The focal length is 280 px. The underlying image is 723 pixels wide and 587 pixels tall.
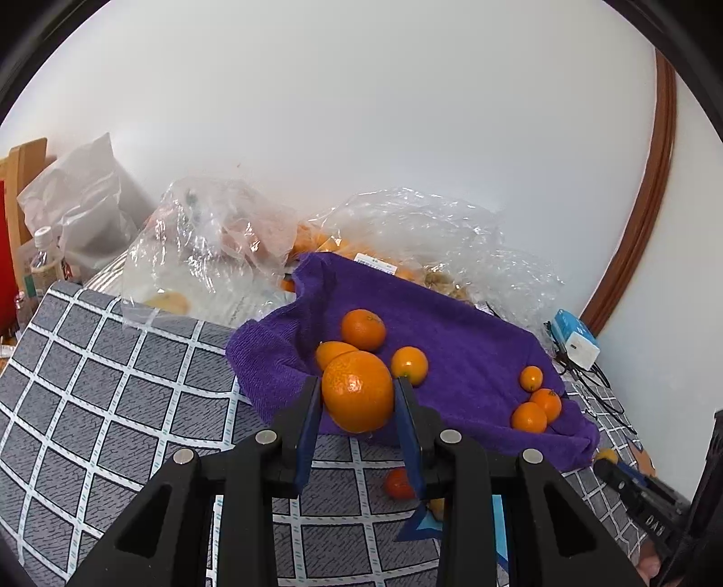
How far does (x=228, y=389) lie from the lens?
17.1 cm

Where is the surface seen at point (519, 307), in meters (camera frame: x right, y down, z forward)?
(0.288, -0.007, 0.431)

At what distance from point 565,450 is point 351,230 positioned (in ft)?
1.235

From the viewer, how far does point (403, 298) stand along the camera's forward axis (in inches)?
13.24

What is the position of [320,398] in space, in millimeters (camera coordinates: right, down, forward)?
(-14, 35, 106)

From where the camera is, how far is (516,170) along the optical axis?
0.378 m

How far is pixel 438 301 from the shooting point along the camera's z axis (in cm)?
34.3

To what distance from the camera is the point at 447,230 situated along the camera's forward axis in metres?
0.376

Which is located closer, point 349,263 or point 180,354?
point 180,354

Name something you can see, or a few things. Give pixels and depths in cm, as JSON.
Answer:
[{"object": "purple towel", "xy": [457, 325], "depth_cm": 34.7}]

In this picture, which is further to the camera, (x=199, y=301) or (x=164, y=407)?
(x=199, y=301)

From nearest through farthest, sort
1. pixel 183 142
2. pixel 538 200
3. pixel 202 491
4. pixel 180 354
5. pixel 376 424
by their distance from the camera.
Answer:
1. pixel 202 491
2. pixel 376 424
3. pixel 180 354
4. pixel 183 142
5. pixel 538 200

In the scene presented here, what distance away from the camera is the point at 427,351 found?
0.945 ft

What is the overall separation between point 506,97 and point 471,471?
0.504 m

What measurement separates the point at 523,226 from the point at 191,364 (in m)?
0.546

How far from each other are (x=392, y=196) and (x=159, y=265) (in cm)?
29.8

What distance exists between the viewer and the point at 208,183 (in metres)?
0.265

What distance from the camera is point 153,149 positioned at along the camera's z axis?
321mm
